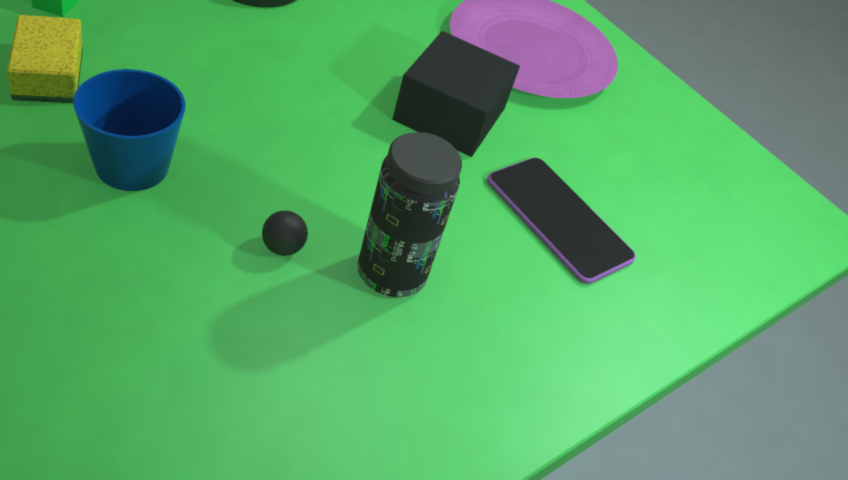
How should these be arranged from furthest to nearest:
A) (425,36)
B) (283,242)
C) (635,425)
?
(635,425)
(425,36)
(283,242)

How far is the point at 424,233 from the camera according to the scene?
2.347 feet

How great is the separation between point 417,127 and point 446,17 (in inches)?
9.10

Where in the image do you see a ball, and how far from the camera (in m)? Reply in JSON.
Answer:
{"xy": [284, 233], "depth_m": 0.756}

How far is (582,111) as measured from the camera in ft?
3.373

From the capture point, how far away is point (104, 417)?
64.5 cm

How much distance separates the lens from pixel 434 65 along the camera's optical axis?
0.920 meters

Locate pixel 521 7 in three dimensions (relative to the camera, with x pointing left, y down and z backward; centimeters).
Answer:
(-12.4, -29.7, -113.3)

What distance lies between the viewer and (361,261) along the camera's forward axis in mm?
771

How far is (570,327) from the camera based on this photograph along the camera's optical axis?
0.800m

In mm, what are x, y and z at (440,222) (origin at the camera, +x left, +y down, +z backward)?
(-13, -14, -716)

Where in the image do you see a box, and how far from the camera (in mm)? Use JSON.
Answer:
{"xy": [455, 92], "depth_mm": 897}

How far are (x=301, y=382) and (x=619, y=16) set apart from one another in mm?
1978

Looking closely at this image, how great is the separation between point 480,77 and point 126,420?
49.3cm

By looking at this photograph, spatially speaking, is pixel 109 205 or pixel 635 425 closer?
pixel 109 205

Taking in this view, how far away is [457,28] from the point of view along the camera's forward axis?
106.2 cm

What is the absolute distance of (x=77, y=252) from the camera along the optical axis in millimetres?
738

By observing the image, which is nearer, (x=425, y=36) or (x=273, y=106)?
(x=273, y=106)

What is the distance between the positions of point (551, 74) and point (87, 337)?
0.619m
